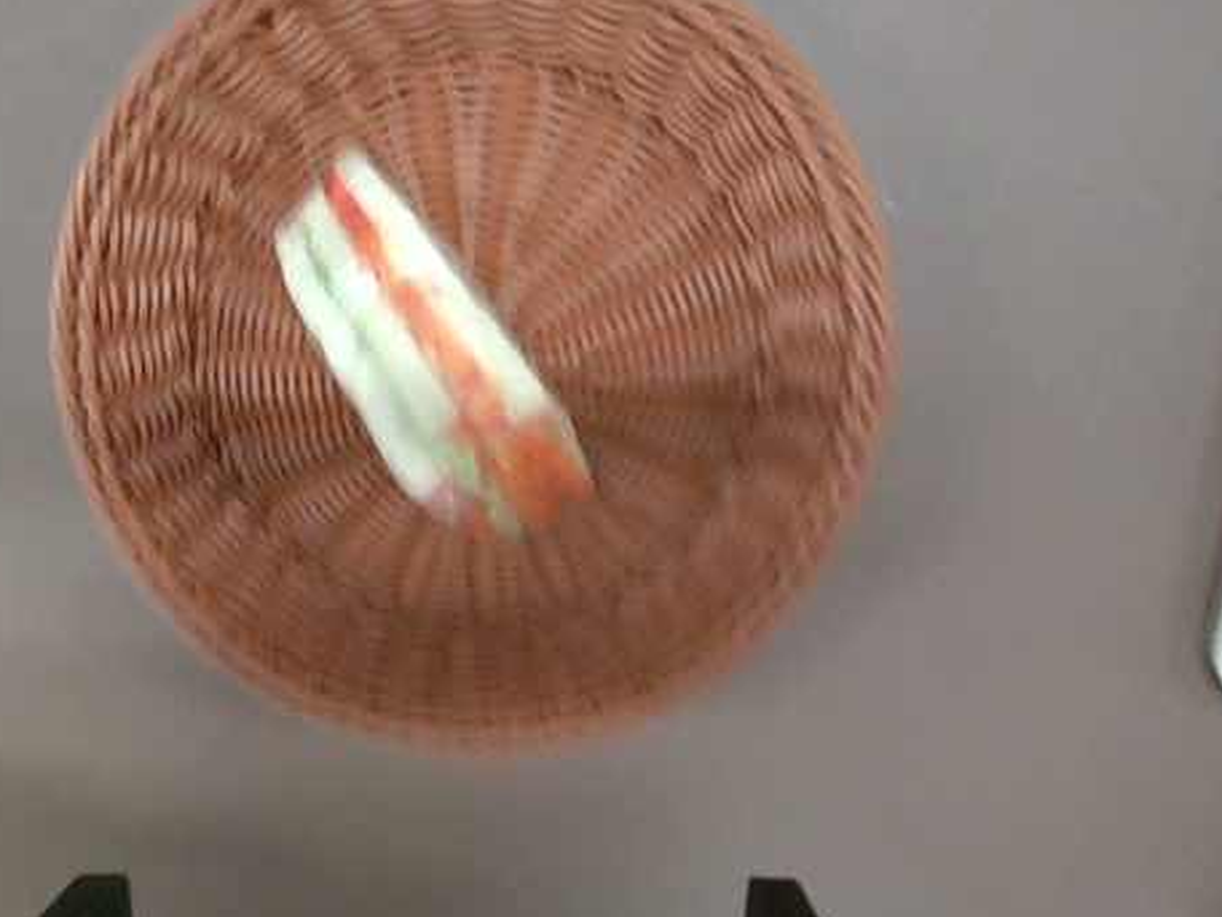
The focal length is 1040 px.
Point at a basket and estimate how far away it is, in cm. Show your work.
Position in the image: (620, 148)
Opposite edges: (54, 327), (888, 327)
Apparent span = 888 − 54 = 834 px
Physical span ≈ 28.7 cm
Distance = focal length × physical span ÷ apparent span = 1040 × 28.7 ÷ 834 = 35.8 cm
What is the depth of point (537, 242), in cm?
39.1
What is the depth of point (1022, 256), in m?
0.40
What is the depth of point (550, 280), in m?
0.40
